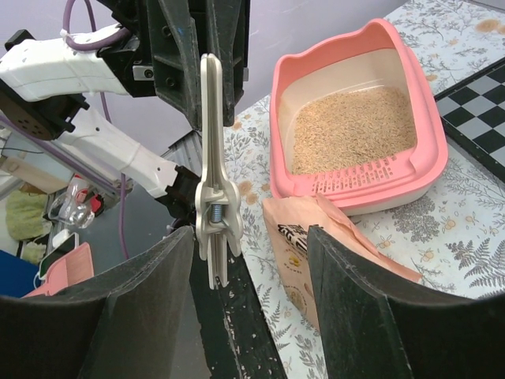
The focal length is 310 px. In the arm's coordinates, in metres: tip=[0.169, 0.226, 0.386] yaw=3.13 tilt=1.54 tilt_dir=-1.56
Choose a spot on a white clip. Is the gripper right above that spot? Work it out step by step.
White clip: at (219, 224)
Where the gripper would land: (376, 362)
Gap right in the image ≈ -0.020 m
Gap up in the image ≈ 0.012 m
Image right, in the arm's axes = (cos(yaw), sin(yaw)) = (cos(3.13), sin(3.13)) = (-1.000, 0.012)
Image up, in the arm's axes = (-sin(yaw), cos(yaw)) = (-0.012, -1.000)
Move = gap right × image right + gap up × image up = -0.020 × (-1.000, 0.012) + 0.012 × (-0.012, -1.000) = (0.020, -0.012) m
New position = tip + move = (0.169, 0.226) + (0.020, -0.012) = (0.189, 0.214) m
Length of the move = √(0.020² + (-0.012)²) = 0.023 m
Lined up (within 0.02 m)? 0.023 ≥ 0.02, so no
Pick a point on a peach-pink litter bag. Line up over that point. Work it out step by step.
Peach-pink litter bag: at (289, 216)
Where the gripper would land: (376, 362)
Gap right in the image ≈ -0.049 m
Gap up in the image ≈ 0.146 m
Image right, in the arm's axes = (cos(yaw), sin(yaw)) = (cos(3.13), sin(3.13)) = (-1.000, 0.012)
Image up, in the arm's axes = (-sin(yaw), cos(yaw)) = (-0.012, -1.000)
Move = gap right × image right + gap up × image up = -0.049 × (-1.000, 0.012) + 0.146 × (-0.012, -1.000) = (0.047, -0.147) m
New position = tip + move = (0.169, 0.226) + (0.047, -0.147) = (0.216, 0.079) m
Length of the move = √(0.047² + (-0.147)²) = 0.154 m
Lined up before moving (within 0.02 m)? 0.154 ≥ 0.02, so no
